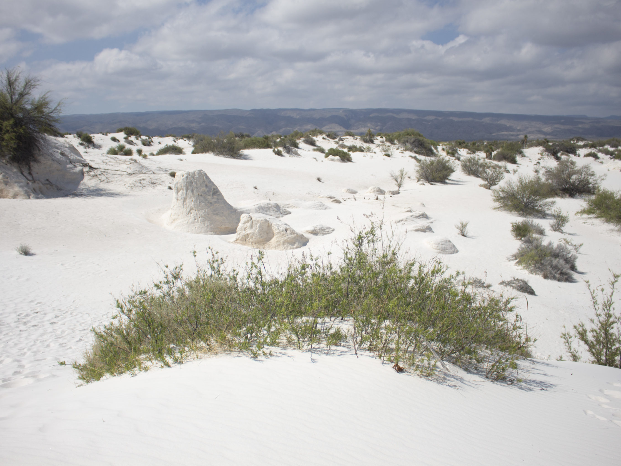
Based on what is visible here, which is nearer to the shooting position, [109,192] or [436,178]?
[109,192]

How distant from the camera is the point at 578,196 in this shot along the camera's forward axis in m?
15.1

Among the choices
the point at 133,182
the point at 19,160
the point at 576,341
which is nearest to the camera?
the point at 576,341

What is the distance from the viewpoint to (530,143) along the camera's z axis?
1300 inches

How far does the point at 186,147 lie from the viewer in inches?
1112

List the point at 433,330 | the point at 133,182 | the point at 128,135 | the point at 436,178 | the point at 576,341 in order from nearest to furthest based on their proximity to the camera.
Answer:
the point at 433,330, the point at 576,341, the point at 133,182, the point at 436,178, the point at 128,135

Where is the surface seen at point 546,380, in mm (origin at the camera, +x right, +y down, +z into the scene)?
(2528, 1578, 3488)

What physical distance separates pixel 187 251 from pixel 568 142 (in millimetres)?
38992

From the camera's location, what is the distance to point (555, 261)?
776 centimetres

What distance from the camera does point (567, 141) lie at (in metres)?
33.8

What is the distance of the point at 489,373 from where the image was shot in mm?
3234

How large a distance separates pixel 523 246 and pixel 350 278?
6.91 meters

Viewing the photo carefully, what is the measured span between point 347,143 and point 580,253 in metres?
25.0

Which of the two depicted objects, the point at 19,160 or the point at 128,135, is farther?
the point at 128,135

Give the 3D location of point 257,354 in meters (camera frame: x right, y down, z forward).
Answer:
(-0.49, 1.12, 3.02)

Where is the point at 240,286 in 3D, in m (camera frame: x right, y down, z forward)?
(-0.96, 0.73, 4.50)

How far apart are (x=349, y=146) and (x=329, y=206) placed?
18.7m

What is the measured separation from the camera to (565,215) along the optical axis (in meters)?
12.7

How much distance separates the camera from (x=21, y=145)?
11.7m

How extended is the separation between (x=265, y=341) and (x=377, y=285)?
1527mm

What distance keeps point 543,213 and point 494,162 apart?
47.4ft

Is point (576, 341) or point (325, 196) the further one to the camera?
point (325, 196)

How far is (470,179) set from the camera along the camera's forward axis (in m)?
19.6
